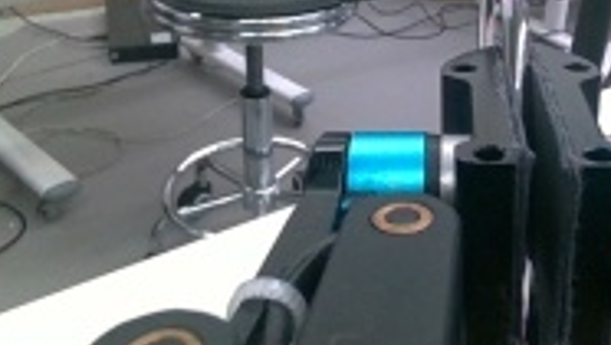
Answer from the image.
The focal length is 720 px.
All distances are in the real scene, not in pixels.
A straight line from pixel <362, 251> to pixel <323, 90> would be 184 centimetres long.
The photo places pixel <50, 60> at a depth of 208 centimetres.
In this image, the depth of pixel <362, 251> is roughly 7 centimetres.
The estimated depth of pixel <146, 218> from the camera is 148 centimetres.
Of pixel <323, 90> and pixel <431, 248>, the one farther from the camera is pixel <323, 90>.
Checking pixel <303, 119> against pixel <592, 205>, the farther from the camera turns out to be pixel <303, 119>.
